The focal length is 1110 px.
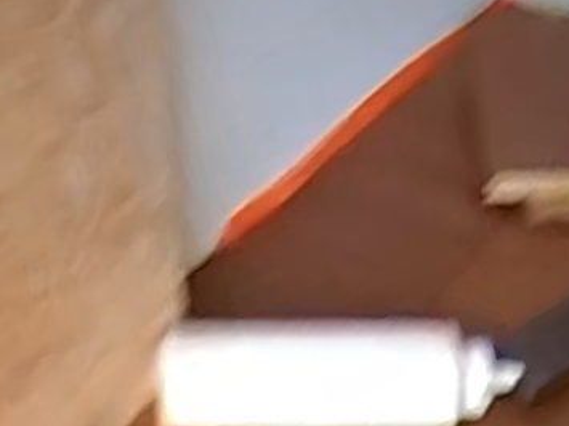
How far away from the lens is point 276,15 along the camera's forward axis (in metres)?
0.779

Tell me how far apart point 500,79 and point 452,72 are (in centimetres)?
4.5

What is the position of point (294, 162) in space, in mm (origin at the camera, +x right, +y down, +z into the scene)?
(7, -39, 865)

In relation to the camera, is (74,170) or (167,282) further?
(167,282)

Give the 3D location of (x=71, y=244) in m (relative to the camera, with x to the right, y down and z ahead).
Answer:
(-0.109, 0.016, 0.566)

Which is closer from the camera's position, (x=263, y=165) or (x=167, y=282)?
(x=167, y=282)

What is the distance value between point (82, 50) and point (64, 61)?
12mm

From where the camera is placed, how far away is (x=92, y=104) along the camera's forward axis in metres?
0.545

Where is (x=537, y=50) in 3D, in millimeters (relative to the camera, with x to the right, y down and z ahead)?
(229, -147, 1012)

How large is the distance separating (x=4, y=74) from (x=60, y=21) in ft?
0.114

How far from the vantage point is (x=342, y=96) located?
2.947 ft

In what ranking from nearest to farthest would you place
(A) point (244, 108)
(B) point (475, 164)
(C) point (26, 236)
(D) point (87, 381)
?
(C) point (26, 236) → (D) point (87, 381) → (A) point (244, 108) → (B) point (475, 164)

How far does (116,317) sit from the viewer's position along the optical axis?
61.9 centimetres

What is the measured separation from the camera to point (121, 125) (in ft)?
1.879

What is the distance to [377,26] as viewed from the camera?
90.3cm

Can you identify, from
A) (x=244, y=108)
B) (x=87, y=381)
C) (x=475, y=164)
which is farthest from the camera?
(x=475, y=164)

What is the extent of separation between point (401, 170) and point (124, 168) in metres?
0.365

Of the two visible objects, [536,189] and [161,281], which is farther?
[536,189]

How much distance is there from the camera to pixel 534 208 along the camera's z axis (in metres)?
0.810

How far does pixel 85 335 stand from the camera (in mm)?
603

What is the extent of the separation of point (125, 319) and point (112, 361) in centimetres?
2.6

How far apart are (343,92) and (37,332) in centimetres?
40.5

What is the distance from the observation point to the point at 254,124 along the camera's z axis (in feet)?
2.619
